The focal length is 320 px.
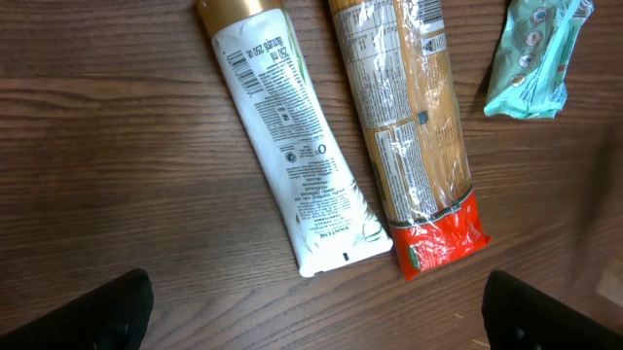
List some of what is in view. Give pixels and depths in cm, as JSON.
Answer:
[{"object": "white tube", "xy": [291, 146], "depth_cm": 20.2}]

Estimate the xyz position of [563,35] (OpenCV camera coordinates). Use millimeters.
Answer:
(208, -117, 260)

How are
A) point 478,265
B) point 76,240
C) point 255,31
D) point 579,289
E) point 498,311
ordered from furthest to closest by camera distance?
point 579,289 > point 478,265 > point 76,240 > point 255,31 > point 498,311

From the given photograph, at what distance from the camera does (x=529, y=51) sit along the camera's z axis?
26.7 cm

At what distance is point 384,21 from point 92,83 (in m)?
0.185

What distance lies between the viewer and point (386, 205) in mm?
249

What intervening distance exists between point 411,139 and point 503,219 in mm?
178

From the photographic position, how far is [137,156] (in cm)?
20.6

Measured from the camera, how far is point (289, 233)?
0.787 ft

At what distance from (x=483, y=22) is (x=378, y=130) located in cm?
15.2

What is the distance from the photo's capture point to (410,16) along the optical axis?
20.8cm

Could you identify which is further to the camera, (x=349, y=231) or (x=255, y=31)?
(x=349, y=231)

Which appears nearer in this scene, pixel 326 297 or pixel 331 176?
pixel 331 176

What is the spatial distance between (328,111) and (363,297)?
6.75 inches

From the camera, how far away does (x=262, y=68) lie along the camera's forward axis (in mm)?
176

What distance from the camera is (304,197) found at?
0.709ft

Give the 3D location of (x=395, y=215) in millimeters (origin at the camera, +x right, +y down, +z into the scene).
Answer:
(65, 31, 247)

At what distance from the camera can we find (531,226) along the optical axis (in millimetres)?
347
